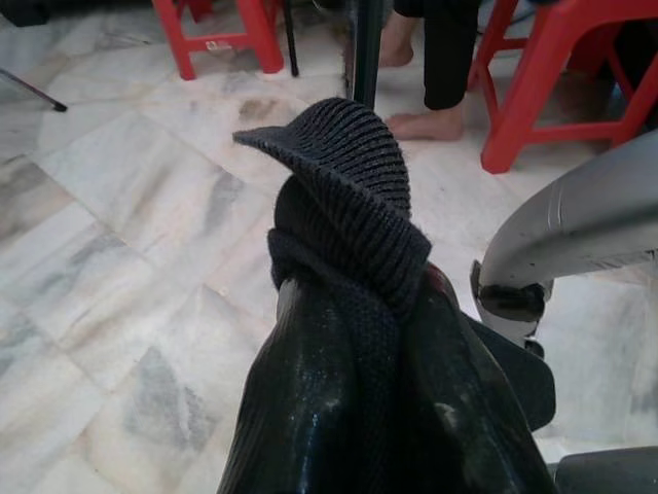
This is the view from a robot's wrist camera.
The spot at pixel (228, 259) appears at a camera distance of 102.5 centimetres.
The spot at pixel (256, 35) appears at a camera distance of 125.3 centimetres.
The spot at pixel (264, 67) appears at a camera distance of 133.5 centimetres.
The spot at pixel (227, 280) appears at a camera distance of 100.1 centimetres.
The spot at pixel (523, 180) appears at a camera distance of 104.6 centimetres.
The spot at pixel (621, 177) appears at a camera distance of 32.3 centimetres.
